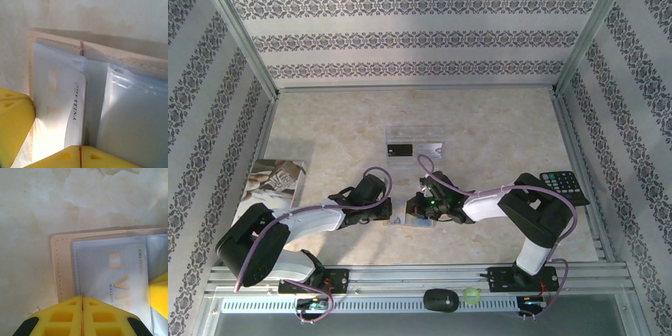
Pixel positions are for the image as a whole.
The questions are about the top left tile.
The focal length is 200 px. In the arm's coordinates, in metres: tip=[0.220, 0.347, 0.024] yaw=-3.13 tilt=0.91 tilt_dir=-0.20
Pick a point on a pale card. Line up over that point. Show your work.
Pale card: pixel (58, 90)
Going straight down, the gripper lands at: (97, 148)
Gap right in the picture ≈ -0.036 m
Gap up in the picture ≈ 0.021 m
Picture right, in the arm's axes = (cos(yaw), sin(yaw)) = (cos(-3.13), sin(-3.13)) = (-1.000, -0.012)
Picture up, in the arm's axes = (-sin(yaw), cos(yaw)) = (0.012, -1.000)
Move = gap right · picture right + gap up · picture up = -0.036 · (-1.000, -0.012) + 0.021 · (0.012, -1.000) = (0.036, -0.021) m
New position = tip + move = (0.220, 0.347) + (0.036, -0.021) = (0.256, 0.326) m
Distance to move = √(0.036² + (-0.021)²) = 0.042 m
Lined up before the move (within 0.02 m)? 0.042 ≥ 0.02, so no
